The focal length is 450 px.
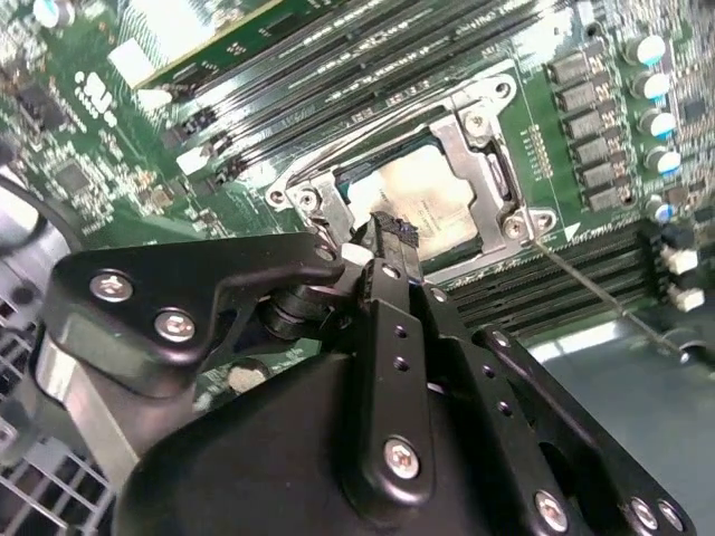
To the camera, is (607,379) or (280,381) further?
(607,379)

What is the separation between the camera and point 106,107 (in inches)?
6.57

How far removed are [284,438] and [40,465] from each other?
0.704 ft

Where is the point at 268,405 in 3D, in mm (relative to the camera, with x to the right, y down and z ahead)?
(-13, 22, 68)

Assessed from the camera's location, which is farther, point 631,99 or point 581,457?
point 631,99

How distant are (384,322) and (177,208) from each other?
0.13 meters

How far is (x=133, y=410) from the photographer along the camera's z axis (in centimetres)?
6.4

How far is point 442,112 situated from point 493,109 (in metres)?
0.02

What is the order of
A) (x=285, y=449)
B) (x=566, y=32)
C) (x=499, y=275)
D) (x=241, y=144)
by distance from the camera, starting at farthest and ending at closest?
(x=499, y=275), (x=241, y=144), (x=566, y=32), (x=285, y=449)

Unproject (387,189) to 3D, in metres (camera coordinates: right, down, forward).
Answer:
(0.012, -0.029, 0.170)

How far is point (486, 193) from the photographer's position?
0.17 meters

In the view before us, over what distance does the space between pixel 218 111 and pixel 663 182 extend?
0.17 m

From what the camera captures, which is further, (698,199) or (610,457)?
(698,199)

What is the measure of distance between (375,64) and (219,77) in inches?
2.16

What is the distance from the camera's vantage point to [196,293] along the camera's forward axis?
0.08 metres

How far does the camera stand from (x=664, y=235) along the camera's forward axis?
0.545ft

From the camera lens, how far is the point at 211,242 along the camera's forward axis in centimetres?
9.2

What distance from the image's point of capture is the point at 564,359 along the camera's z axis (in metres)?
0.20

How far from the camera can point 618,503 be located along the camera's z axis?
7.9cm

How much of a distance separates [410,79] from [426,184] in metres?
0.04

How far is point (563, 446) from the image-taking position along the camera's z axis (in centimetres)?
9.7

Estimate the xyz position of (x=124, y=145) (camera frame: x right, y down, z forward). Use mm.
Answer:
(-91, -48, 174)

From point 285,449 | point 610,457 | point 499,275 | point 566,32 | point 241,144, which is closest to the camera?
point 285,449
